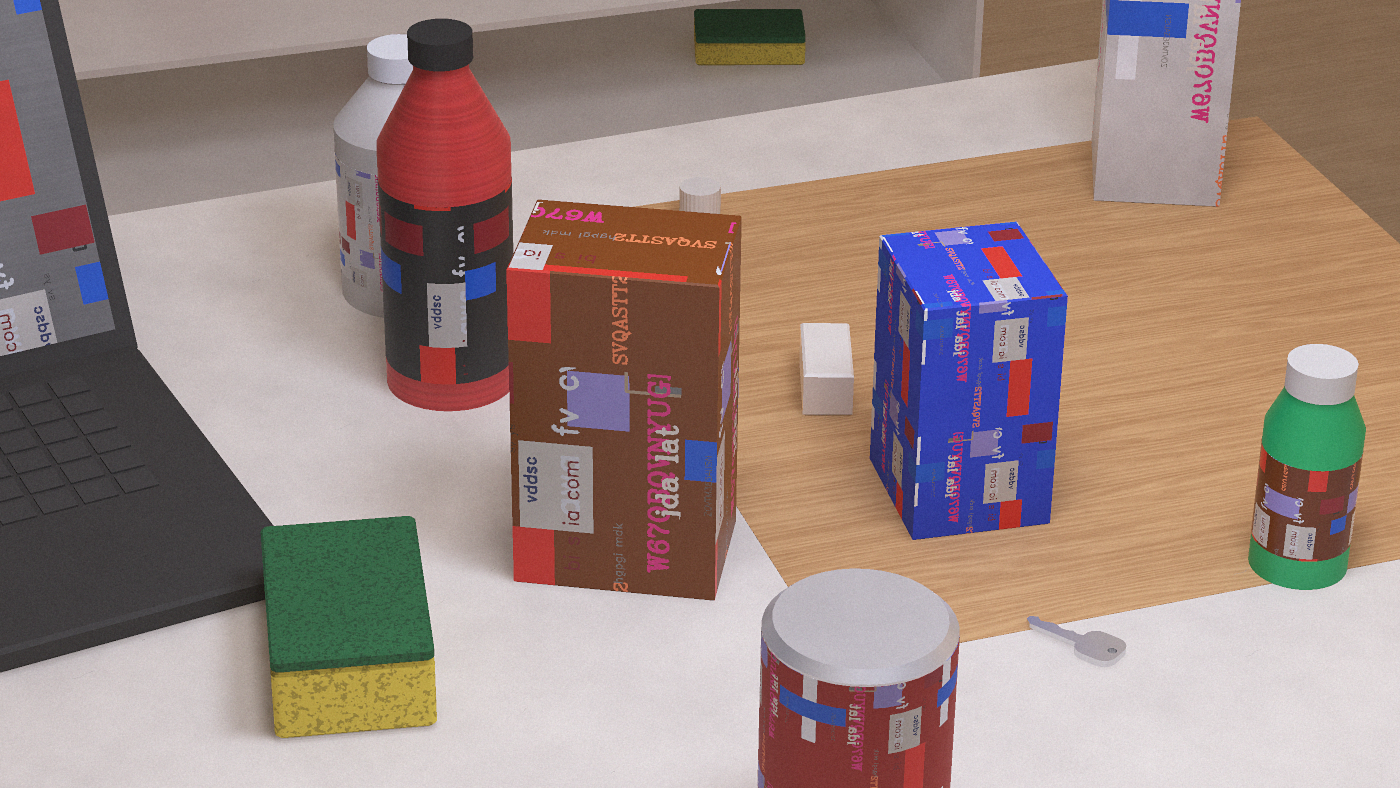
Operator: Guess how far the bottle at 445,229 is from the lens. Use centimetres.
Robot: 148 centimetres
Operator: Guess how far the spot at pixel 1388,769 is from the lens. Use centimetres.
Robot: 129 centimetres
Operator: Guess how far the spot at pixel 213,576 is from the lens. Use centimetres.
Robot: 138 centimetres
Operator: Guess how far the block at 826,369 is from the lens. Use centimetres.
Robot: 152 centimetres
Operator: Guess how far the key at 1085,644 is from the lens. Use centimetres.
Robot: 136 centimetres
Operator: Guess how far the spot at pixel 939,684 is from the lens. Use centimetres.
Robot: 117 centimetres
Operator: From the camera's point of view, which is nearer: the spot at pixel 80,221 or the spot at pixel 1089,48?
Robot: the spot at pixel 80,221
